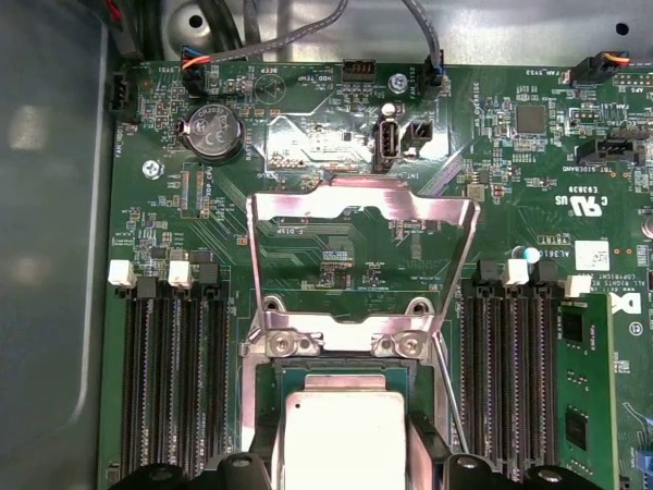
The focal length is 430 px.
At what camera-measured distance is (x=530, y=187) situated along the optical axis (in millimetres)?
167

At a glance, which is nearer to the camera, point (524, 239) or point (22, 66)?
point (22, 66)

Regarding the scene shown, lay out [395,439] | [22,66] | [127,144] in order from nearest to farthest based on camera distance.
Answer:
[22,66] < [395,439] < [127,144]

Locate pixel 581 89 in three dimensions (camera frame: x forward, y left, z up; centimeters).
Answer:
(17.0, -10.1, 6.1)

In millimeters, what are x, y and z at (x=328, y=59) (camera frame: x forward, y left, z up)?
(183, -1, 79)

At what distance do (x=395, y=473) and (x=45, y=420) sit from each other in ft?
0.37

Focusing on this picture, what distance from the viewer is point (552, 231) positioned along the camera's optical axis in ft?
0.54

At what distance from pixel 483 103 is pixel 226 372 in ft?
0.47

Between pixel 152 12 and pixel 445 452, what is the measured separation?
203 mm

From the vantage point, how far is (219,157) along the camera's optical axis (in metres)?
0.16

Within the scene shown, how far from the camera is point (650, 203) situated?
0.17 metres

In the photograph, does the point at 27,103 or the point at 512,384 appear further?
the point at 512,384

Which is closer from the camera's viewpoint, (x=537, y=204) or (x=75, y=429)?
(x=75, y=429)

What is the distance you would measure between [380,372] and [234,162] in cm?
9.5

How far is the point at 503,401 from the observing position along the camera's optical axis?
157 millimetres

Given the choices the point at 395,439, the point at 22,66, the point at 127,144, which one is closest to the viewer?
the point at 22,66

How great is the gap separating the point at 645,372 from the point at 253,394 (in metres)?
0.15

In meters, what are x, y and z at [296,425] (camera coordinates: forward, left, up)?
(0.145, 0.010, -0.061)

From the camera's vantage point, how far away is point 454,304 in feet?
0.53

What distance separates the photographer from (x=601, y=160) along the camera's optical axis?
0.540 ft

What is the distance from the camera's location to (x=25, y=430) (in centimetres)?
12.2

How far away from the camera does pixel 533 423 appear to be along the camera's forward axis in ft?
0.51

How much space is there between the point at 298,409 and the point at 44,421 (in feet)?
0.26
